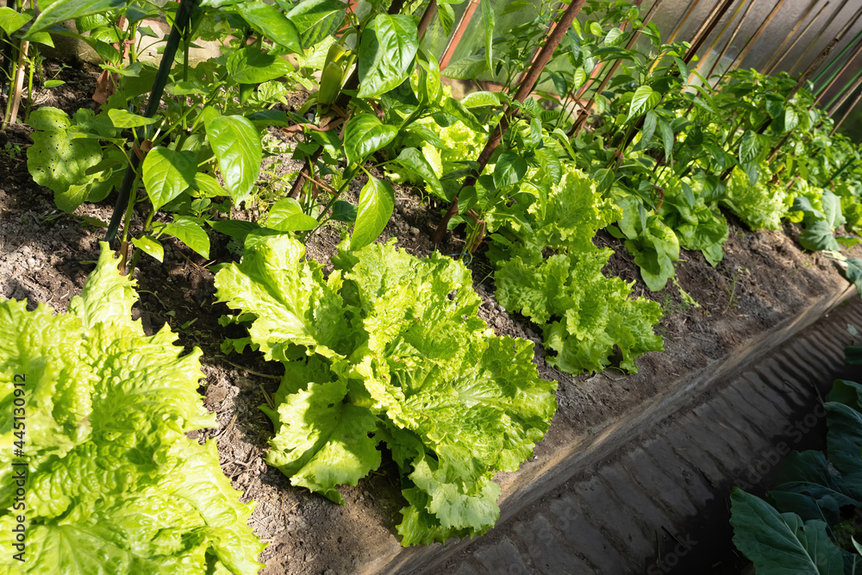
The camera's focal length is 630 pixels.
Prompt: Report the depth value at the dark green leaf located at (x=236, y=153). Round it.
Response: ~0.74 m

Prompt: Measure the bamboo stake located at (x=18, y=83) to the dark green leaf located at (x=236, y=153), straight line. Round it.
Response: ~0.59 m

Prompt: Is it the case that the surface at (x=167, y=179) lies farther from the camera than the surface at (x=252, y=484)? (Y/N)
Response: N

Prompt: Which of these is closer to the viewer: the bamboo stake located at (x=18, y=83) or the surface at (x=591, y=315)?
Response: the bamboo stake located at (x=18, y=83)

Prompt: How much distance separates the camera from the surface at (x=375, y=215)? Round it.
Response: ~0.93 m

